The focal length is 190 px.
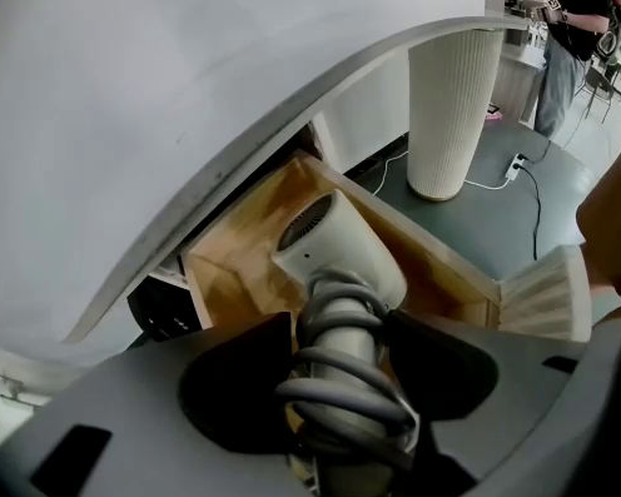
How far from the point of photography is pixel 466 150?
46.8cm

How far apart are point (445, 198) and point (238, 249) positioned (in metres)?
0.842

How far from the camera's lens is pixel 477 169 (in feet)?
2.221

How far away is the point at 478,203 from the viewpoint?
63.4 cm

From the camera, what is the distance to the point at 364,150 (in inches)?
32.67

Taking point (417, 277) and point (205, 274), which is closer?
point (417, 277)

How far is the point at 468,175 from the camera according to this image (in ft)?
2.254

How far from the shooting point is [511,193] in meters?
0.572

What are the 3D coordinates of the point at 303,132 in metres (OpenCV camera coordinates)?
(-0.013, -0.148, 0.217)

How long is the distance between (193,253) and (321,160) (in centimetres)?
21.2

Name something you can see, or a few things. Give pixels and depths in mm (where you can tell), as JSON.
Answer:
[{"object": "ribbed white column", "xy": [453, 113], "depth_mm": 365}, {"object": "hair dryer", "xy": [332, 244]}, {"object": "person", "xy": [576, 25]}, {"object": "open drawer", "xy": [445, 263], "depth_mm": 127}, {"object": "power strip", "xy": [517, 163], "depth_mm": 558}, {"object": "grey cord", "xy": [347, 396]}]

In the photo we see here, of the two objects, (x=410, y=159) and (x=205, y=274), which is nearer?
(x=205, y=274)

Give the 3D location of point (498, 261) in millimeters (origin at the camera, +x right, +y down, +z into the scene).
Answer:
(741, 79, 539)

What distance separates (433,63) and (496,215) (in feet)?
2.275

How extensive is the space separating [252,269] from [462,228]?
0.807 m

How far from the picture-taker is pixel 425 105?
16.11 inches

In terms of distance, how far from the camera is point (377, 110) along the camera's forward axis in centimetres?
68.1

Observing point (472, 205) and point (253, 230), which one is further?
point (472, 205)
